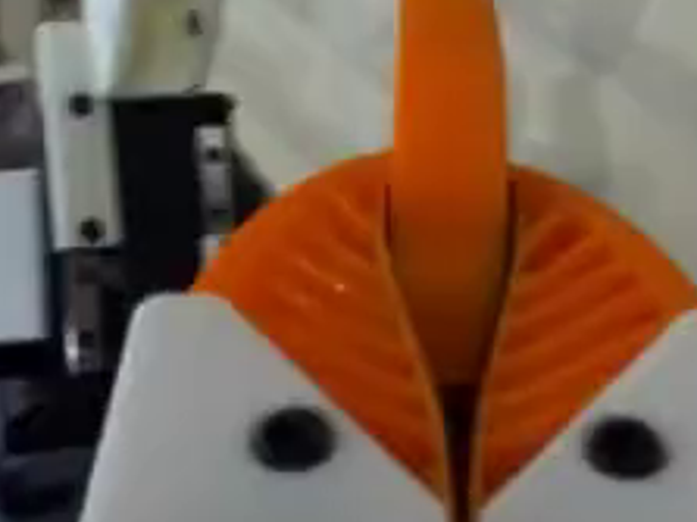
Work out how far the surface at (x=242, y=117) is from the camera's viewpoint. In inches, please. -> ~32.7 in
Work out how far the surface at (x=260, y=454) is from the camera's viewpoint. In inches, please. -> ~5.5 in
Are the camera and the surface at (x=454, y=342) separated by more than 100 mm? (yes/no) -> yes
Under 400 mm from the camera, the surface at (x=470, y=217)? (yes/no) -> yes
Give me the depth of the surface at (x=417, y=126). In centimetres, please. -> ~18.4 cm
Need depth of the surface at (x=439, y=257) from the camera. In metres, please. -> ~0.181 m
